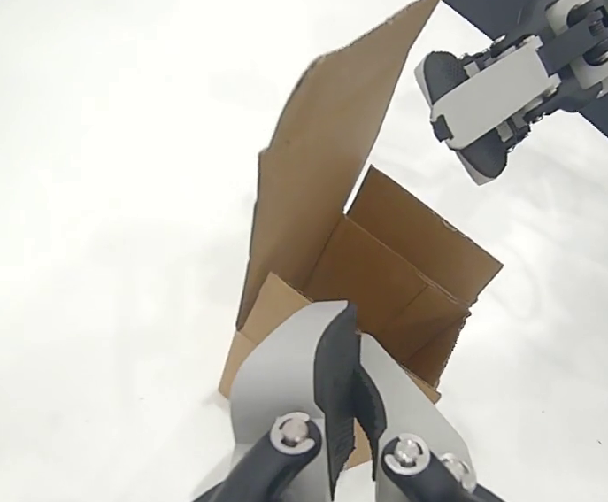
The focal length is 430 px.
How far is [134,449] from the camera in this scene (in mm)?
198

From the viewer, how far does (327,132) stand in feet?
0.418

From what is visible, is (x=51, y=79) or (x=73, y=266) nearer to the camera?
(x=73, y=266)

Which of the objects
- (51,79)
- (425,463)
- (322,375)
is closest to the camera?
(425,463)

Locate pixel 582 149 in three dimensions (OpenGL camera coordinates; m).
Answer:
(0.319, 0.120, -0.481)

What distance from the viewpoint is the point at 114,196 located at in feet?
0.900

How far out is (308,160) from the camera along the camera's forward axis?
127 millimetres

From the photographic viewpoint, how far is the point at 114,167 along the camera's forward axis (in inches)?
11.27

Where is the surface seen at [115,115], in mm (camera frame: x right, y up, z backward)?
(-123, 87, -309)

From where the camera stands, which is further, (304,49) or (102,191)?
(304,49)

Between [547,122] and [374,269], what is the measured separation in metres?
0.396

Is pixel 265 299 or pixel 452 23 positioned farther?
pixel 452 23

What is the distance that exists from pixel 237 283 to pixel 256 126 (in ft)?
0.445

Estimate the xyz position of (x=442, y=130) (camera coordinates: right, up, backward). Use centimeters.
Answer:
(5.6, 4.8, -17.7)

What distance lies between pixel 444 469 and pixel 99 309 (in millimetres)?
209

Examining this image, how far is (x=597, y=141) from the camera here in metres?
0.503

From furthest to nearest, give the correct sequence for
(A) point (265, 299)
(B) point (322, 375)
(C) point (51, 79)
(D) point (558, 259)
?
1. (D) point (558, 259)
2. (C) point (51, 79)
3. (A) point (265, 299)
4. (B) point (322, 375)

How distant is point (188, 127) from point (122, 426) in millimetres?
207

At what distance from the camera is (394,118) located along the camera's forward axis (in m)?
0.398

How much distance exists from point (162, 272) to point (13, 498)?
13.2 centimetres

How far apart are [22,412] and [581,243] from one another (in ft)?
1.479

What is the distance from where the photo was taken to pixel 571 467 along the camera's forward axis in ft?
0.827

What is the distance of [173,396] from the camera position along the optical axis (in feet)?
0.711
